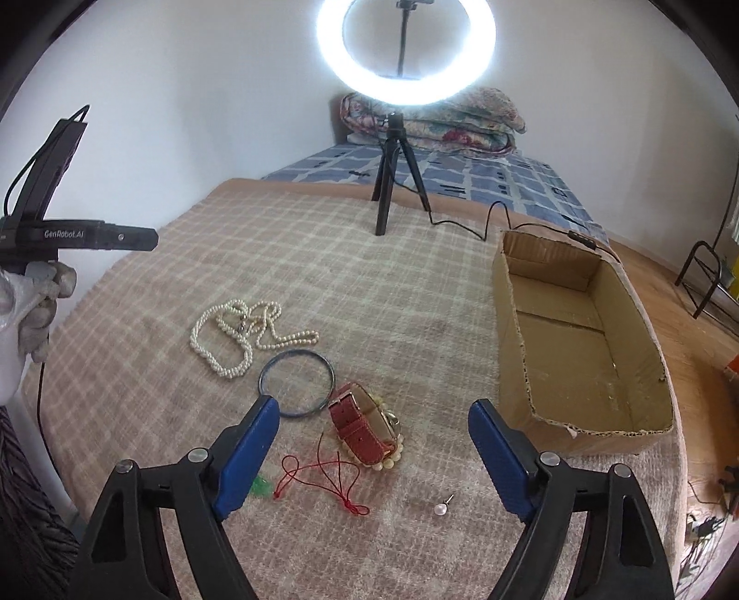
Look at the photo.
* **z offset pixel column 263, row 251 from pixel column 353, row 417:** 225 mm
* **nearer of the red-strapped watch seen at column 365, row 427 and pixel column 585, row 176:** The red-strapped watch seen at column 365, row 427
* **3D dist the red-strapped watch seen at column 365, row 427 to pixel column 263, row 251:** 323 mm
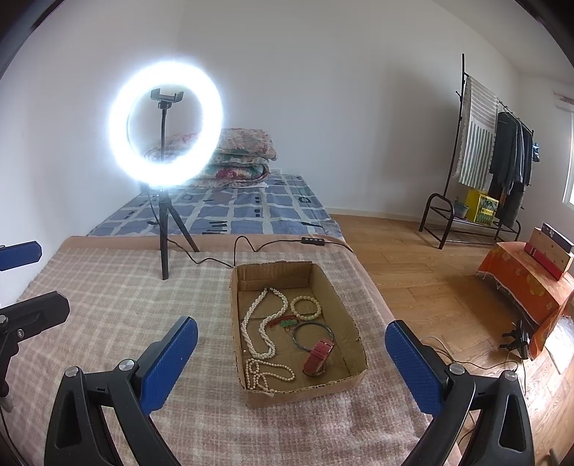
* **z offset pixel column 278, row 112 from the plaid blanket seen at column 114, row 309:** 1140 mm
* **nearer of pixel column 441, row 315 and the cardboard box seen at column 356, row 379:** The cardboard box seen at column 356, row 379
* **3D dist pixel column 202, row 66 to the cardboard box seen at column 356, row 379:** 1876 mm
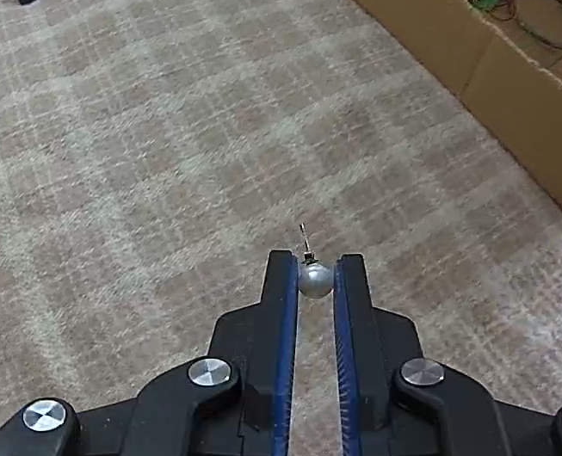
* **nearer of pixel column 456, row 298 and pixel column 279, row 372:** Pixel column 279, row 372
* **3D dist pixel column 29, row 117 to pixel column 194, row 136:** 87 mm
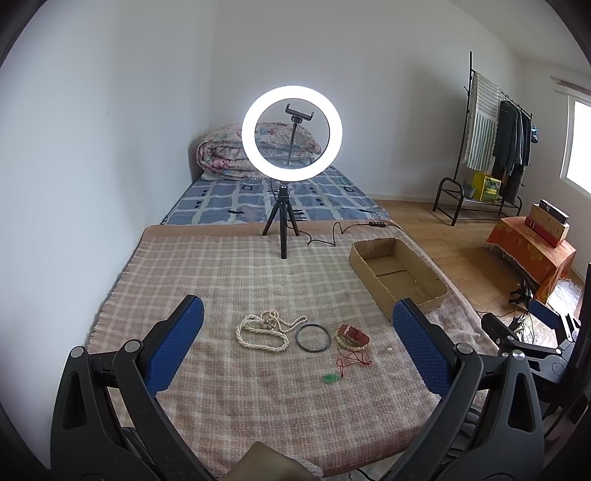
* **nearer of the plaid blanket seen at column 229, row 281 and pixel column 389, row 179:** The plaid blanket seen at column 229, row 281
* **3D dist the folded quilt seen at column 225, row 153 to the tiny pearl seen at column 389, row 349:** 1230 mm
